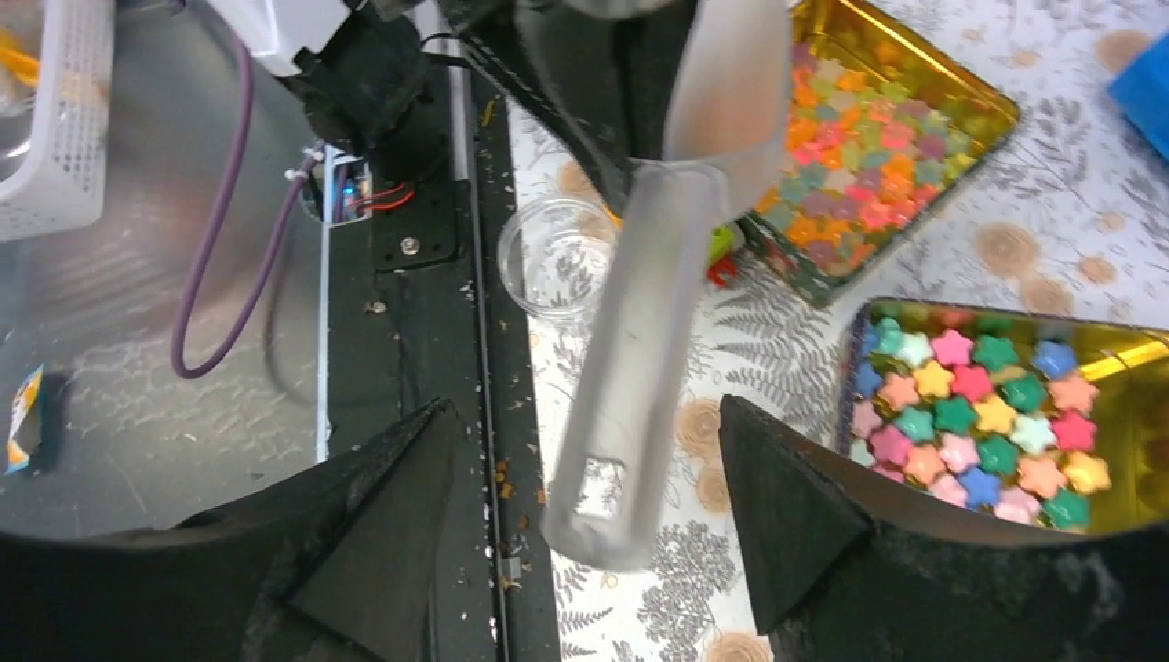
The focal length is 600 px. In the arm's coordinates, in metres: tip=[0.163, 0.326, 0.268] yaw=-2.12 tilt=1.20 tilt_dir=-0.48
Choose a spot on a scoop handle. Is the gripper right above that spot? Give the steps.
Scoop handle: pixel (619, 435)
Where the gripper would land: (586, 411)
Error right in the image ≈ 0.008 m
Error up in the image ≈ -0.008 m
Image right, in the arm's axes = (cos(yaw), sin(yaw)) = (cos(-2.12), sin(-2.12)) = (-0.522, -0.853)
Image up, in the arm's axes = (-sin(yaw), cos(yaw)) = (0.853, -0.522)
Move = error right · image right + error up · image up = 0.008 · (-0.522, -0.853) + (-0.008) · (0.853, -0.522) = (-0.011, -0.003) m
Target = tip + move = (0.163, 0.326) + (-0.011, -0.003) = (0.152, 0.323) m
Length of the move = √((-0.011)² + (-0.003)²) = 0.011 m
Lined up (within 0.02 m)? 0.011 < 0.02, so yes
